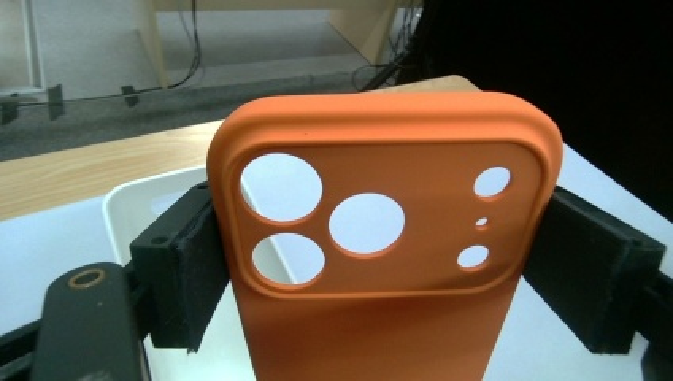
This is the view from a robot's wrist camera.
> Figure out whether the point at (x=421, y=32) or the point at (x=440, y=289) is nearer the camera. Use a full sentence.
Weighing the point at (x=440, y=289) against the point at (x=421, y=32) for camera distance, the nearer is the point at (x=440, y=289).
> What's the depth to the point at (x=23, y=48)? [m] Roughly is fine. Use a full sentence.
From the lens, the point at (x=23, y=48) is about 1.5 meters away.
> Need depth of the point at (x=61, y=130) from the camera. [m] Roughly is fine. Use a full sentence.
Seen from the camera, the point at (x=61, y=130) lies at a depth of 1.3 meters.
